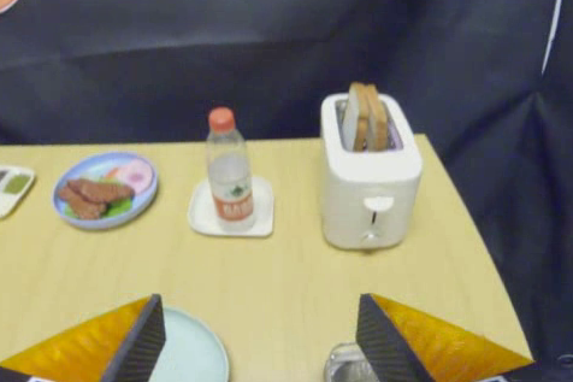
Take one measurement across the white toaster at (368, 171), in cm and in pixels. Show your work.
Real size ≈ 11.5 cm
Opposite edges: (326, 171), (420, 171)
Size in the image = 420 − 326 = 94 px
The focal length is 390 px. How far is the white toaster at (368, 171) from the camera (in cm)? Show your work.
Depth = focal length × real size / size in the image = 390 × 11.5 / 94 = 47.7 cm
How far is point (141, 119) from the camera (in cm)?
88.9
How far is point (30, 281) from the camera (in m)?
0.494
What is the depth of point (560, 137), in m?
0.696
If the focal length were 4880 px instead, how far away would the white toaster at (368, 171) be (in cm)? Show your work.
Depth = focal length × real size / size in the image = 4880 × 11.5 / 94 = 597.0 cm
